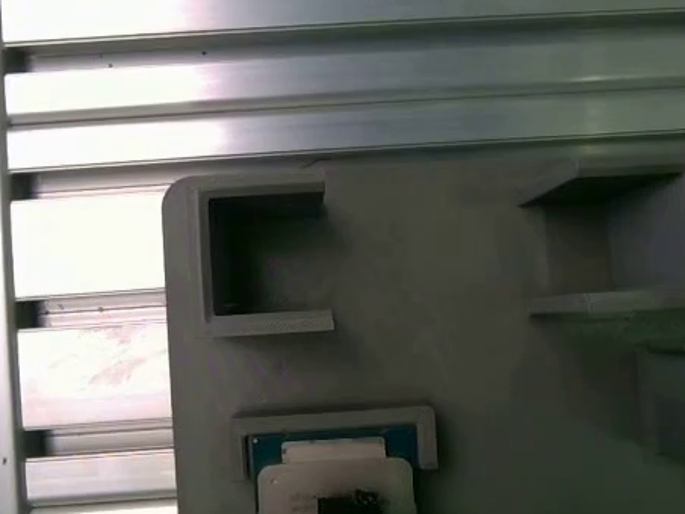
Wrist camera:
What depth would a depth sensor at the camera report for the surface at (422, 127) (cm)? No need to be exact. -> approx. 19 centimeters
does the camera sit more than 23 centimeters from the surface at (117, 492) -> no
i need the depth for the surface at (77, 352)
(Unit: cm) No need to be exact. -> approx. 18 centimeters
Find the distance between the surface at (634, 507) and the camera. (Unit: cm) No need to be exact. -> approx. 18 centimeters
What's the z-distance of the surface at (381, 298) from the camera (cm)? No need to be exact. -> approx. 18 centimeters
